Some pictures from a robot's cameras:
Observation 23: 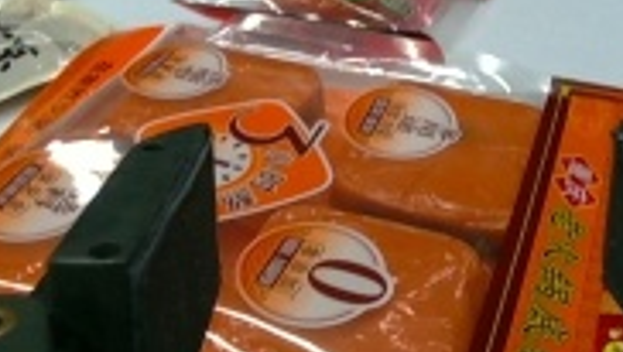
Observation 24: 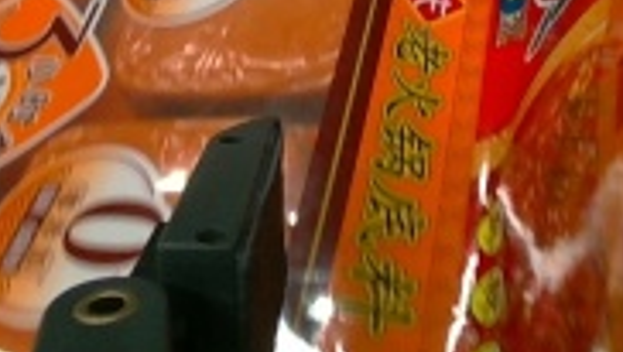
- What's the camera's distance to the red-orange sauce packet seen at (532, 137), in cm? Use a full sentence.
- The red-orange sauce packet seen at (532, 137) appears at a camera distance of 11.4 cm.
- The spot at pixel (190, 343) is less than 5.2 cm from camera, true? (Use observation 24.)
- No
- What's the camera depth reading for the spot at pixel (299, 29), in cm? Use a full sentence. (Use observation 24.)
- The spot at pixel (299, 29) appears at a camera distance of 14.5 cm.
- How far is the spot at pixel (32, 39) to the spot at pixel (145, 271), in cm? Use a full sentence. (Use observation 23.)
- Taking depth into account, the spot at pixel (32, 39) and the spot at pixel (145, 271) are 25.6 cm apart.
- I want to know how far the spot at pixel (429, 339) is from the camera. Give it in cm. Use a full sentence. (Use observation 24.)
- The spot at pixel (429, 339) sits 11.0 cm from the camera.
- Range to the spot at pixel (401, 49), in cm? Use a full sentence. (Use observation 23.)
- The distance from the camera to the spot at pixel (401, 49) is 27.4 cm.
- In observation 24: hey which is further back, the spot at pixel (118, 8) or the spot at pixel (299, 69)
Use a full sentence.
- As for the spot at pixel (118, 8) and the spot at pixel (299, 69), the farther away is the spot at pixel (118, 8).
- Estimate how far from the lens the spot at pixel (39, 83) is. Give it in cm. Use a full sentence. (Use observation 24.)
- Looking through the camera, the spot at pixel (39, 83) is about 15.9 cm away.
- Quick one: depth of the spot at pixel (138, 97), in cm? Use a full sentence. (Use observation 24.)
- Looking through the camera, the spot at pixel (138, 97) is about 14.8 cm away.
